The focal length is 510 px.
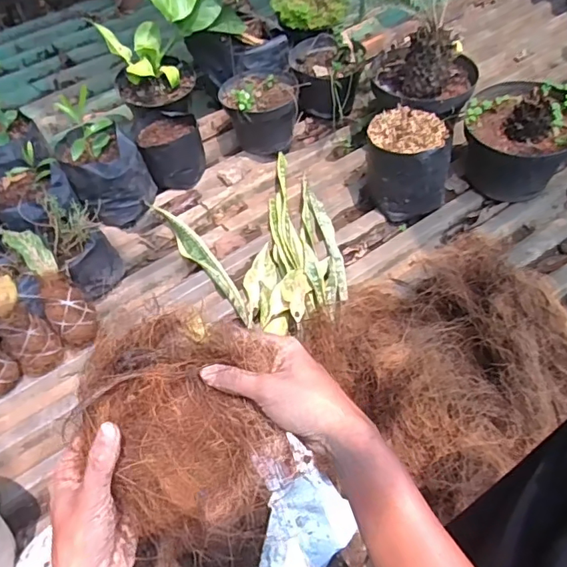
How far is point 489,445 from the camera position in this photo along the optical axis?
63.3 centimetres

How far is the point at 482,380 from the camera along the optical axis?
26.87 inches

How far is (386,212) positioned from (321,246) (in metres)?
0.149

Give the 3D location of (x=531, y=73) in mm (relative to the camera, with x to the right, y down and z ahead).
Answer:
(624, -527, 1299)

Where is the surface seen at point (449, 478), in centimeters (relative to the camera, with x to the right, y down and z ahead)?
(21.4, 25.2, 64.4)

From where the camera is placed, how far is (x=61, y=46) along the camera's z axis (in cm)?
148.9

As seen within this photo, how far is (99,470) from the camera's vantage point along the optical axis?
37.0 cm

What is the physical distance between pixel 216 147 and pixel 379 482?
0.974m

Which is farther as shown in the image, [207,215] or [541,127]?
[207,215]

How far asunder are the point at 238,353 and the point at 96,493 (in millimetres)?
149

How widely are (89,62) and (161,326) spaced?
1.259 m

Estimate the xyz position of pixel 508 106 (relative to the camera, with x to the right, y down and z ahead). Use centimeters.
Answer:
(43.7, -34.3, 100.0)

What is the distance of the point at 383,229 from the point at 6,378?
2.415 feet

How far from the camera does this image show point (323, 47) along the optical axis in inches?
47.63

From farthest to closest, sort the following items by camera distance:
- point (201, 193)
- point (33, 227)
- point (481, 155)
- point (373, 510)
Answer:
point (201, 193), point (481, 155), point (33, 227), point (373, 510)

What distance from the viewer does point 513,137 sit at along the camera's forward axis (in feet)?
3.138

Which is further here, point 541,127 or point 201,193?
point 201,193

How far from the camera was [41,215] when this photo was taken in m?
0.925

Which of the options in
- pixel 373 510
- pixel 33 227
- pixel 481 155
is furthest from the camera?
pixel 481 155

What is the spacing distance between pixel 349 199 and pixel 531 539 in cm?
80.0

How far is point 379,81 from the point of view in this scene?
3.655ft

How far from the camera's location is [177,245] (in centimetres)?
104.2

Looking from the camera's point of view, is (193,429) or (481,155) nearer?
(193,429)
